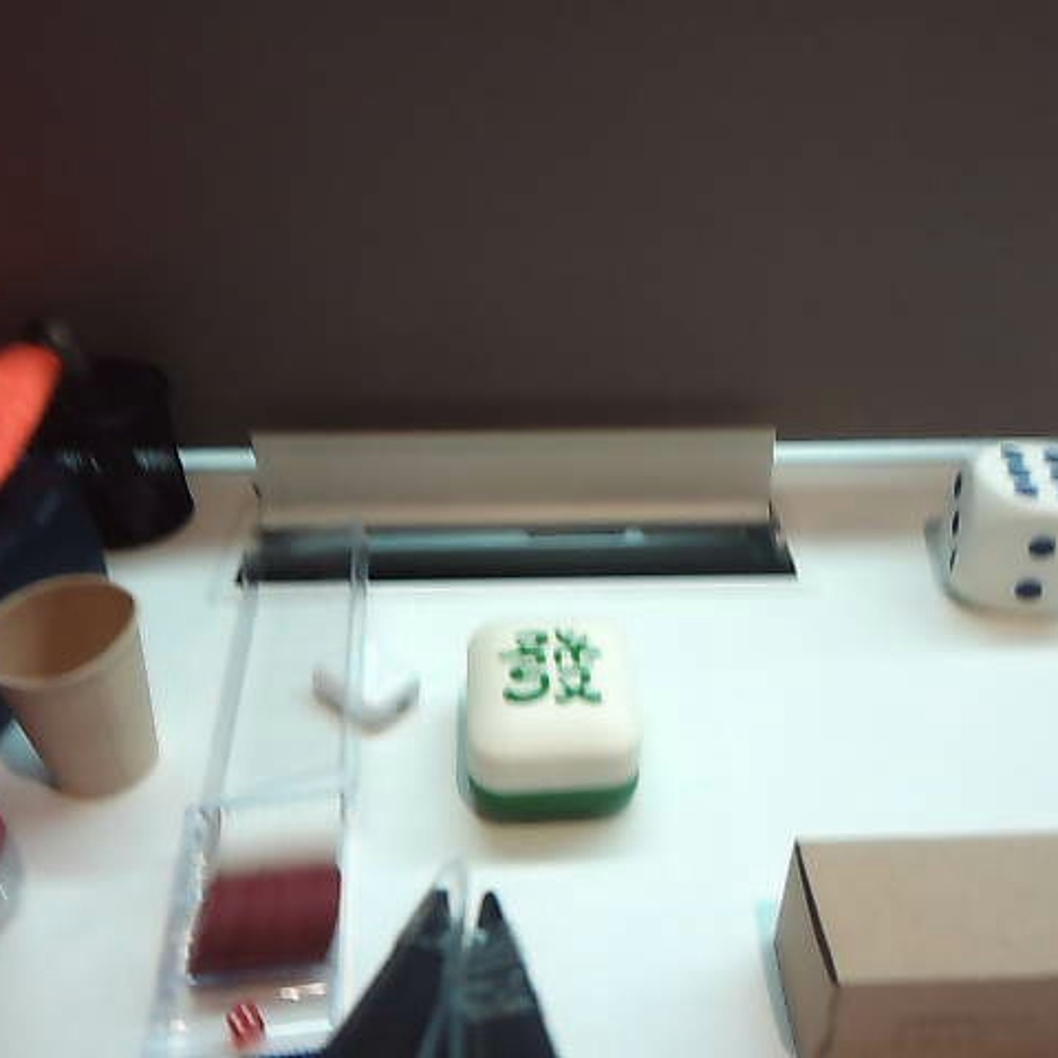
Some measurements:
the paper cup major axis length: 11.1 cm
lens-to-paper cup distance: 50.7 cm
